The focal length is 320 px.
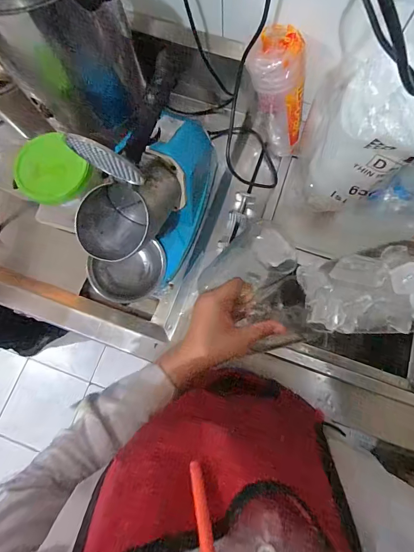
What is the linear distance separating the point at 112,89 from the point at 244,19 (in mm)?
266

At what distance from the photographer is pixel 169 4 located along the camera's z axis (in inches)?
20.57

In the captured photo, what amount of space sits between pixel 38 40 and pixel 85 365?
135.2 cm

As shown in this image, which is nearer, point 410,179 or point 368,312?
point 368,312

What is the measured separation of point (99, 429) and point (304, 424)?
22.6cm

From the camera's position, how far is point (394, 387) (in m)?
0.606

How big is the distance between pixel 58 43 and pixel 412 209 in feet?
2.319

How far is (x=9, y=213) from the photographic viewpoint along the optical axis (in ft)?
2.273

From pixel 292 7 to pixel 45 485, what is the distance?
0.723 meters

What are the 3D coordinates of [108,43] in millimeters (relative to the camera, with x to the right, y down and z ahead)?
(-158, -378, 474)

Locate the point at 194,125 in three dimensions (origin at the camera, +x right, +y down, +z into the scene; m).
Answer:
(-0.023, -0.284, 0.559)

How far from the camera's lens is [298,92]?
0.518 m

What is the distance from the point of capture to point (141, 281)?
655 millimetres

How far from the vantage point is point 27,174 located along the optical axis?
493 mm

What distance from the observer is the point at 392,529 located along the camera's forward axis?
0.732 ft

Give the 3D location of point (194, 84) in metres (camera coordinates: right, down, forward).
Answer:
(-0.025, -0.426, 0.650)

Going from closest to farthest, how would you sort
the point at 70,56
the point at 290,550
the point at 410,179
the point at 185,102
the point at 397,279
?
the point at 290,550
the point at 397,279
the point at 70,56
the point at 410,179
the point at 185,102

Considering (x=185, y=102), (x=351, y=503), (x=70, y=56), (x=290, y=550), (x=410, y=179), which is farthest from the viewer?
(x=185, y=102)

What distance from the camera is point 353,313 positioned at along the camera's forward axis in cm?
40.2

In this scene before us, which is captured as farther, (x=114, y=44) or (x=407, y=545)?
(x=114, y=44)

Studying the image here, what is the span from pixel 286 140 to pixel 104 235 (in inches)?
16.69

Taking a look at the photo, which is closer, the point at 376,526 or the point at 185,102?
the point at 376,526

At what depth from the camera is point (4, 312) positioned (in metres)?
1.178
